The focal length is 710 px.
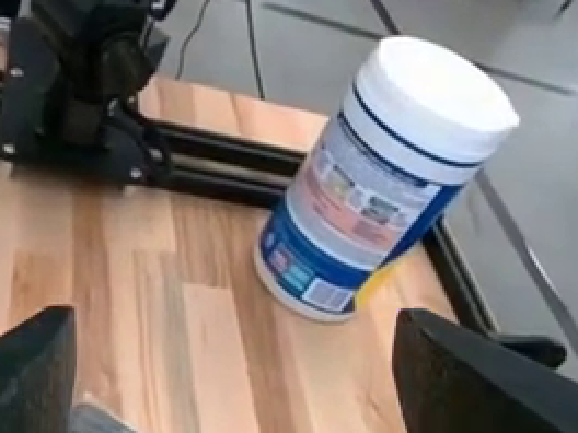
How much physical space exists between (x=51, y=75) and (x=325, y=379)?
33.9cm

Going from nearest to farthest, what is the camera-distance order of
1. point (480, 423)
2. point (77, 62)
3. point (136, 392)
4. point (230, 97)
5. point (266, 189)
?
point (480, 423) → point (136, 392) → point (77, 62) → point (266, 189) → point (230, 97)

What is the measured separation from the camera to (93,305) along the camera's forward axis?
0.500 metres

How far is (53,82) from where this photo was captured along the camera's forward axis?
1.838 ft

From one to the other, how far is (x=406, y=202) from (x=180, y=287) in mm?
181

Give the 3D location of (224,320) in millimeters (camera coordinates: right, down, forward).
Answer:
(-51, 80, 549)

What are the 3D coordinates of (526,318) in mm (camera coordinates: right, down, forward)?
(700, 307, 2299)

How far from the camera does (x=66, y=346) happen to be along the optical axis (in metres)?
0.095

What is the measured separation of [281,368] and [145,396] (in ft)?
0.379

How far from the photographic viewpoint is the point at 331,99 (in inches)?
108.27

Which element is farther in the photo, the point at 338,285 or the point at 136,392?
the point at 338,285

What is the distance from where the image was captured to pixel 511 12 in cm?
438.6

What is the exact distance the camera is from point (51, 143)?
1.853ft

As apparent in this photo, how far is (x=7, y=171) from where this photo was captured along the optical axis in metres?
0.551

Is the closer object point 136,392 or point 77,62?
point 136,392

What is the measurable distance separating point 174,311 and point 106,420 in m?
0.112

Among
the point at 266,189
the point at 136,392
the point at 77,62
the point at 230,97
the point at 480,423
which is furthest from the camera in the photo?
the point at 230,97

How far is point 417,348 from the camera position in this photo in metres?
0.102

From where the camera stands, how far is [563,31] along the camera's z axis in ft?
14.749

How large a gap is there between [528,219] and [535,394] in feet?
9.105

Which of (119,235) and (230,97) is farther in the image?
(230,97)

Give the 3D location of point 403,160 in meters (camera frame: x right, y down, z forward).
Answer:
(0.073, -0.037, 0.489)

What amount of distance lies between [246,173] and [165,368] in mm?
243
